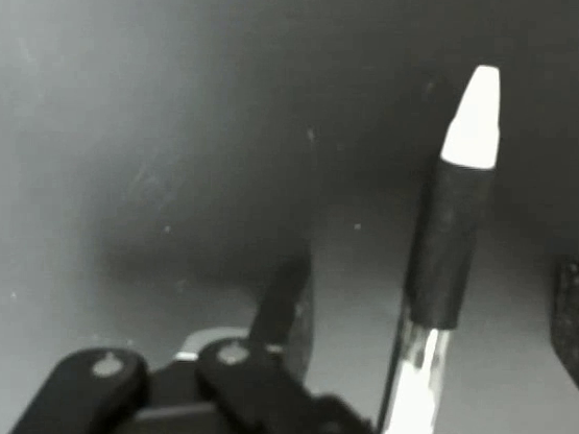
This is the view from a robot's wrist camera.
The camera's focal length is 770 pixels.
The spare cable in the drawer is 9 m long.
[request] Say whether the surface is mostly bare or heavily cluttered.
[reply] The surface is mostly bare.
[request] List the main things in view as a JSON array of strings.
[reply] ["pen", "black gripper", "grey surface", "dark object at the right edge"]
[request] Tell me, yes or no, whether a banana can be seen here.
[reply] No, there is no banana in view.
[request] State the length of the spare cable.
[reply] The spare cable is 9 m long.
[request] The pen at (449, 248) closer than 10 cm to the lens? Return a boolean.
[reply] false
